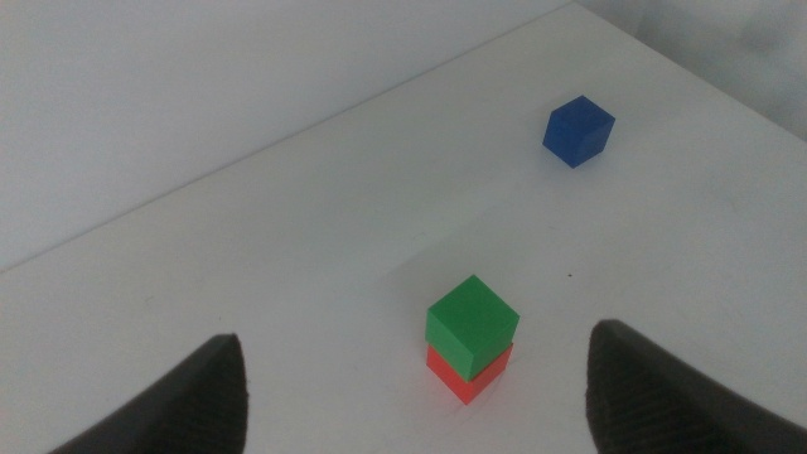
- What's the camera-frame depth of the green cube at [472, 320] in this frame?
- ~0.405m
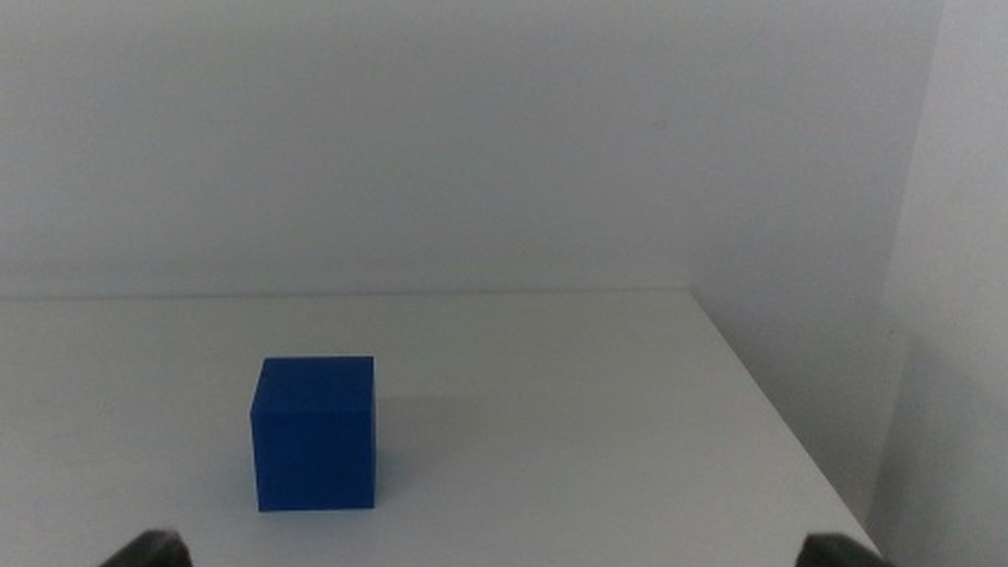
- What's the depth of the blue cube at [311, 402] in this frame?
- ~0.408m
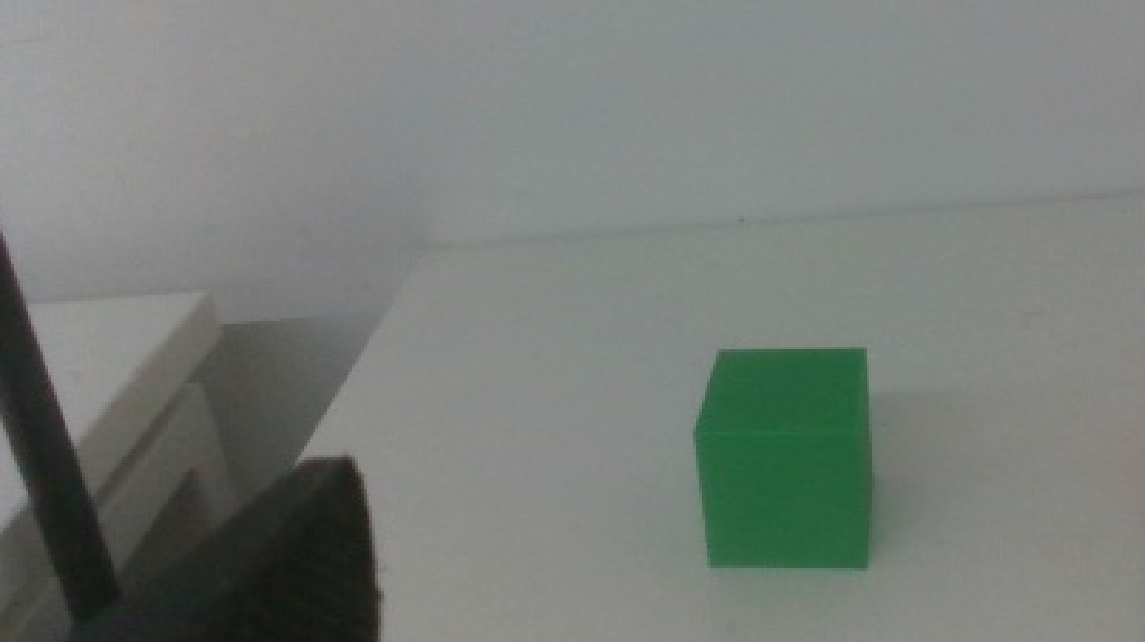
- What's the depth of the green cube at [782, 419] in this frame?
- ~0.389m
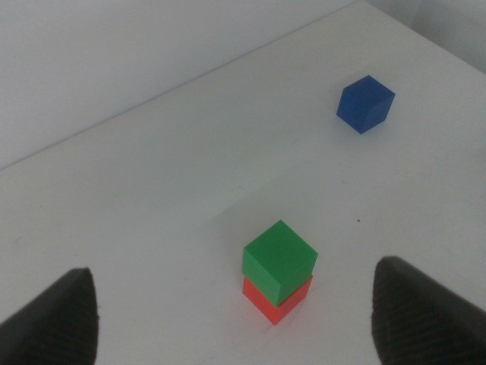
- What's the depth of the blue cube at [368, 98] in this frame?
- ~0.633m
